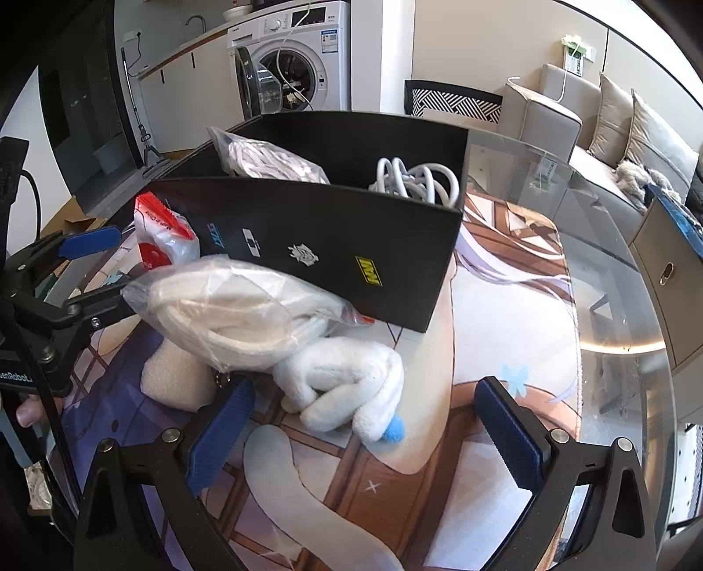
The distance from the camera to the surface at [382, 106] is 0.88 meters.
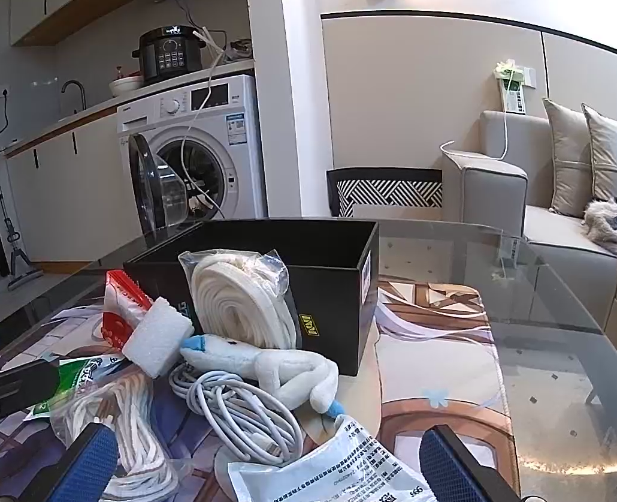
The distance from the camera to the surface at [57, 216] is 1.74 meters.
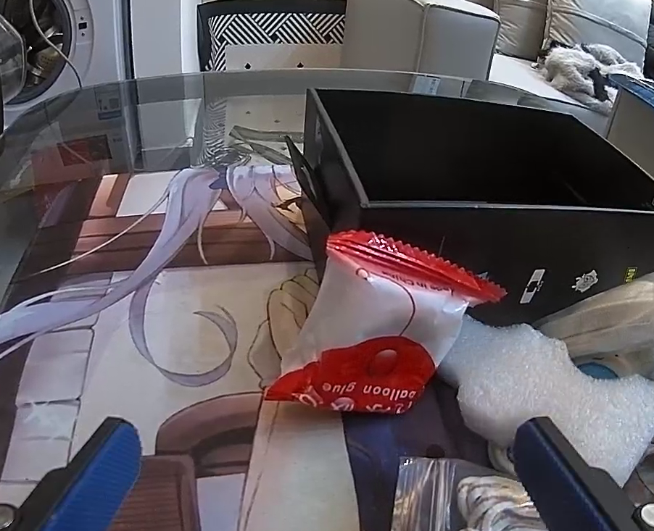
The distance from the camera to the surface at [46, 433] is 0.14 meters.
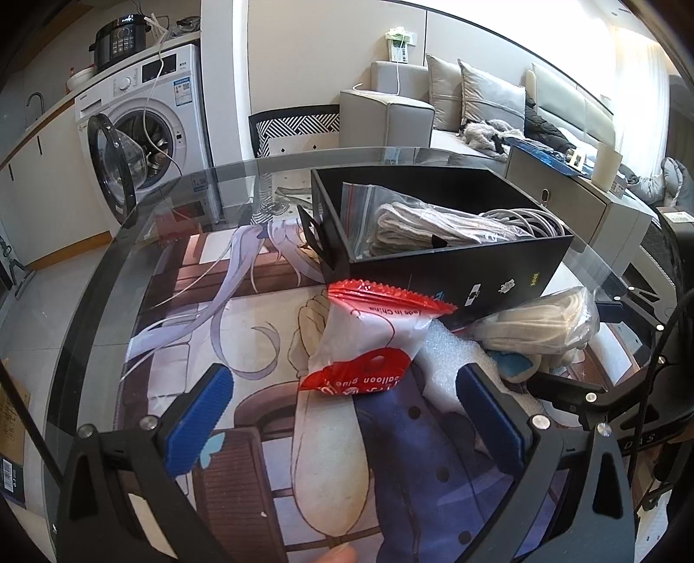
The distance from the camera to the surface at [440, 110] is 1.14 meters.
